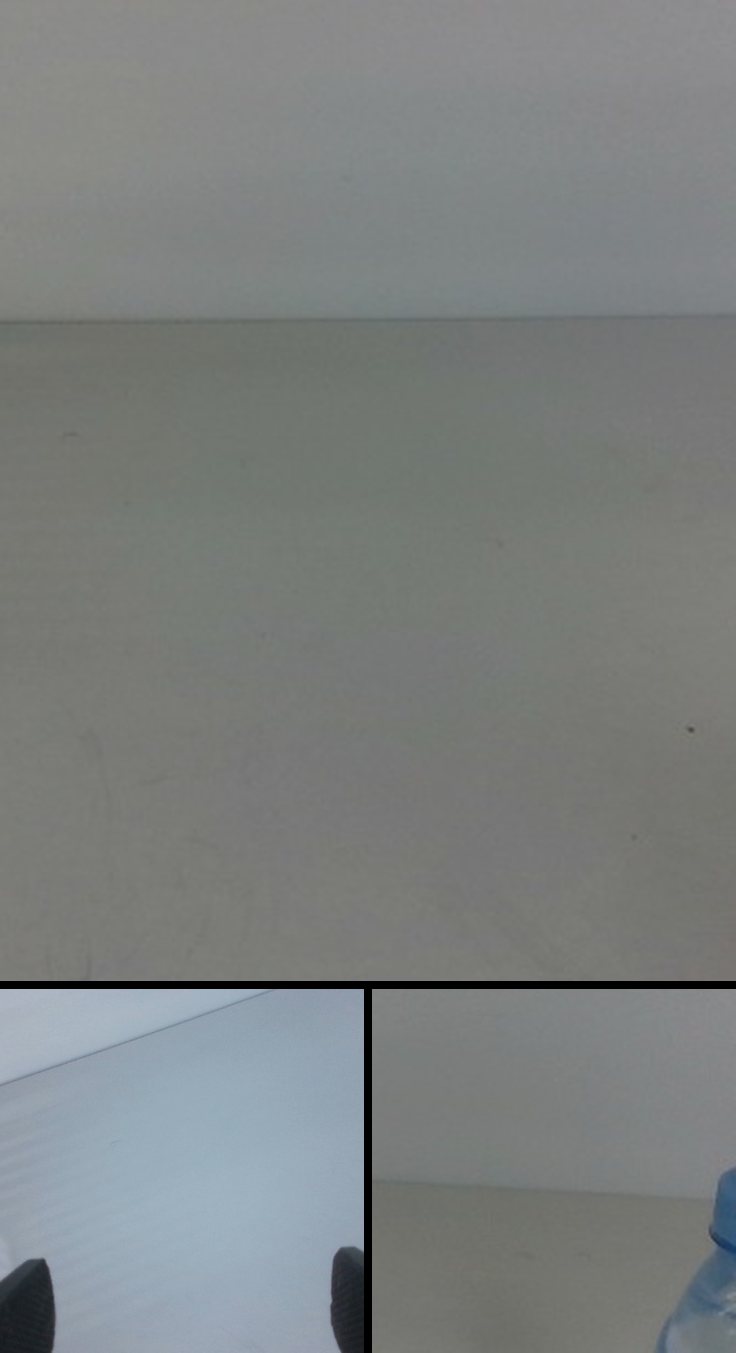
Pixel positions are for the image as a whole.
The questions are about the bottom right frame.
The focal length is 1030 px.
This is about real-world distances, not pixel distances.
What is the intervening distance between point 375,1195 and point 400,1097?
6.6 cm

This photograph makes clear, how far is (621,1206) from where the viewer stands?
2.130 feet

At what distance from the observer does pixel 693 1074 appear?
62.8 centimetres

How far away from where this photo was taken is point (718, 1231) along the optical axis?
0.254 meters

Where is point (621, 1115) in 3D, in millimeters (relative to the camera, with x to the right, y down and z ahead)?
(41, -34, 640)

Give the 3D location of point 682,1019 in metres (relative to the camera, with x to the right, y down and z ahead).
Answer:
(0.074, -0.088, 0.614)

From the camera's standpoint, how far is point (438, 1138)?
0.651 meters

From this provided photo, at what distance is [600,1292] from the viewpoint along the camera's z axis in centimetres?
54.5

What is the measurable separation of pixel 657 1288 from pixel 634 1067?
0.145 metres

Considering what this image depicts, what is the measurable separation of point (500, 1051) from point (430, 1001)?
0.052 meters

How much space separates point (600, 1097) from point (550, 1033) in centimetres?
5.0

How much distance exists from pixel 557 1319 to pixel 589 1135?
0.539 feet

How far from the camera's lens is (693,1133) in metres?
0.643

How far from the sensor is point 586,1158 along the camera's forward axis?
65.3cm

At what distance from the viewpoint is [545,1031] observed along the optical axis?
61.9 centimetres

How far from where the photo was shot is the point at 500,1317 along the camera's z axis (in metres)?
0.514

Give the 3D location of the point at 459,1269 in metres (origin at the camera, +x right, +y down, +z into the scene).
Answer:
(-0.051, 0.054, 0.560)
